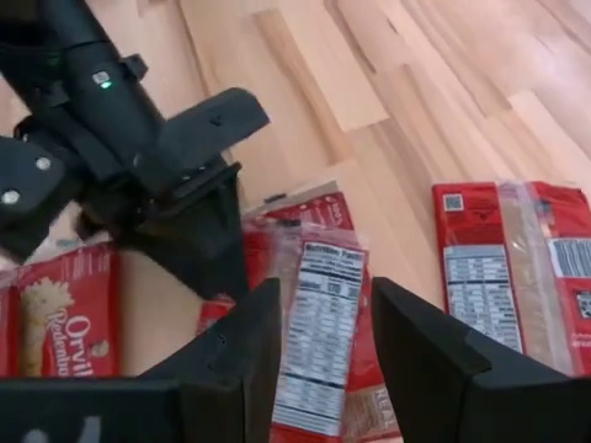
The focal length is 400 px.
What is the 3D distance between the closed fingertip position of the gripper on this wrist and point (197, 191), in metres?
0.113

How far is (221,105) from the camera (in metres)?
0.174

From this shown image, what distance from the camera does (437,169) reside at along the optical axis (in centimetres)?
31.3

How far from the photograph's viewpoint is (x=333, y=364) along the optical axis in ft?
0.751

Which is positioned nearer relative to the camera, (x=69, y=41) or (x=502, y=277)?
(x=69, y=41)

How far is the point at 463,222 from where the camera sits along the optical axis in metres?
0.280

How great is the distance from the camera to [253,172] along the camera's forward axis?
0.326 metres

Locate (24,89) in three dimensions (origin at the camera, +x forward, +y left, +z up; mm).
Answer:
(194, 134, 65)

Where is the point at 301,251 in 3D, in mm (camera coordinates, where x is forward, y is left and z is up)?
(261, -4, -20)

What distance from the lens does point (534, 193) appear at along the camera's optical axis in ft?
0.922

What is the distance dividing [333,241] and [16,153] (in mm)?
178

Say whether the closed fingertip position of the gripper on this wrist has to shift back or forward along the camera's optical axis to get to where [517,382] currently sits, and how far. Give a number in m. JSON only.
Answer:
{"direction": "back", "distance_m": 0.053}

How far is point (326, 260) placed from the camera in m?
0.258

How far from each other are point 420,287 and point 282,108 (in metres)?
0.192

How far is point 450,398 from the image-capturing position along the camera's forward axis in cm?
6.5

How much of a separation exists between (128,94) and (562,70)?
355mm

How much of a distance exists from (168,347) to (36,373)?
8.4 centimetres

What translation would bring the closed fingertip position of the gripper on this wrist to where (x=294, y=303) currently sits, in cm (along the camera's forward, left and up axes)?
(13.6, 1.0, -3.1)

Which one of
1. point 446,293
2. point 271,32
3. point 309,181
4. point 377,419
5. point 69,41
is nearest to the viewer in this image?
point 69,41

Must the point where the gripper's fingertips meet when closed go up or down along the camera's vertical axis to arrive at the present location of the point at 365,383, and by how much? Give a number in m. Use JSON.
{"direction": "down", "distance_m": 0.076}

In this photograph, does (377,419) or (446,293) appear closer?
(377,419)

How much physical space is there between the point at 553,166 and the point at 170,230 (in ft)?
0.932

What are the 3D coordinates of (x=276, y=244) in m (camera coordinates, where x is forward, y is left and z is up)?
(0.266, 0.013, -0.015)

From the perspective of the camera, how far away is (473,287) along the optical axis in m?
0.259

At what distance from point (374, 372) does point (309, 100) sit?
0.233 metres

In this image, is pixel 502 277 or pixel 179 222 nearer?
pixel 179 222

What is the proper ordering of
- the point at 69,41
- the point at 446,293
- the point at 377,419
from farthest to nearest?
1. the point at 446,293
2. the point at 377,419
3. the point at 69,41
